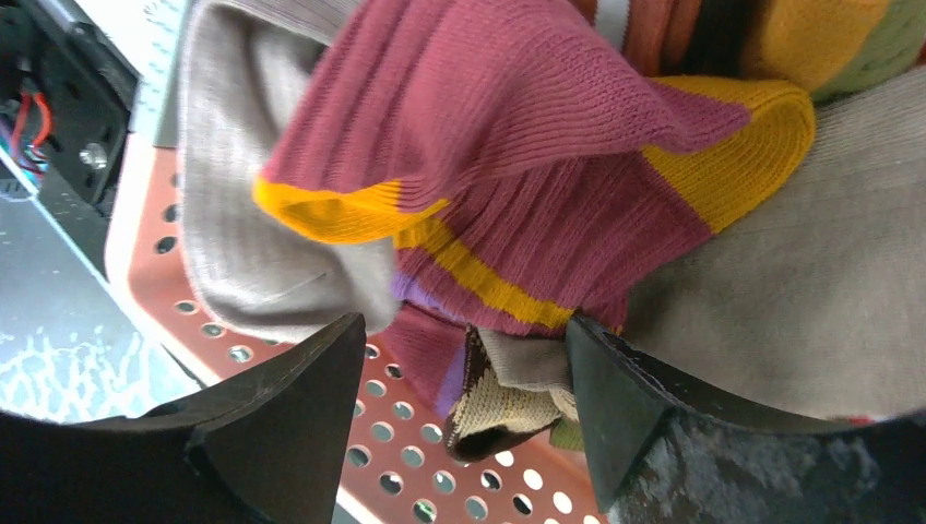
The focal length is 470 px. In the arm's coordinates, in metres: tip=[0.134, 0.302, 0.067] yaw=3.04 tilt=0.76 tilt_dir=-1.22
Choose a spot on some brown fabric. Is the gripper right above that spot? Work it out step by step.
Brown fabric: pixel (638, 46)
Spot straight below the gripper: (465, 324)
Error right in the image ≈ 0.046 m
Error up in the image ≈ 0.078 m
Image right, in the arm's axes = (cos(yaw), sin(yaw)) = (cos(3.04), sin(3.04)) = (-0.995, 0.101)
Image up, in the arm's axes = (-sin(yaw), cos(yaw)) = (-0.101, -0.995)
Move = error right * image right + error up * image up = 0.046 * (-0.995, 0.101) + 0.078 * (-0.101, -0.995) = (-0.054, -0.073) m
Goal = tip + move = (0.134, 0.302) + (-0.054, -0.073) = (0.080, 0.229) m
Length of the move = sqrt((-0.054)^2 + (-0.073)^2) = 0.091 m
Lined up (within 0.02 m)? 0.091 >= 0.02, so no
